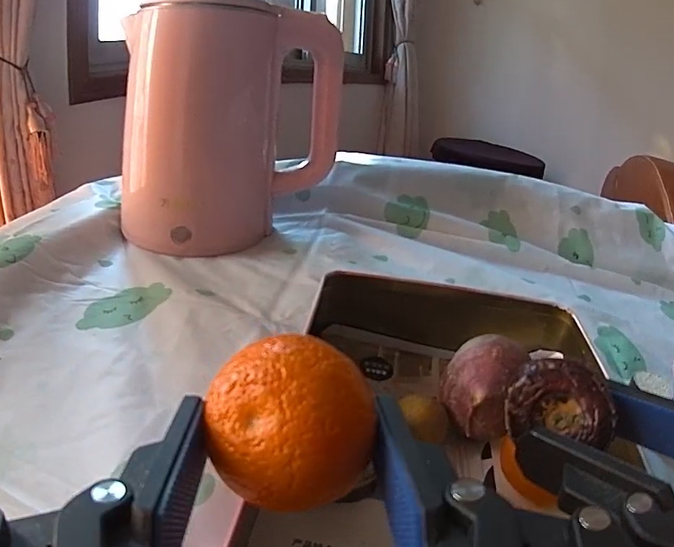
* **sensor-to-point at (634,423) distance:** 11.6 centimeters.
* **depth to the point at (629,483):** 8.4 centimeters.
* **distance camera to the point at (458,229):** 41.3 centimeters.
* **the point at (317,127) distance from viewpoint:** 37.4 centimeters.
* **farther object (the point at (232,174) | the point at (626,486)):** The point at (232,174).
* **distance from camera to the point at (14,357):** 20.3 centimeters.
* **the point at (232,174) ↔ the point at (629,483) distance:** 33.1 centimeters.
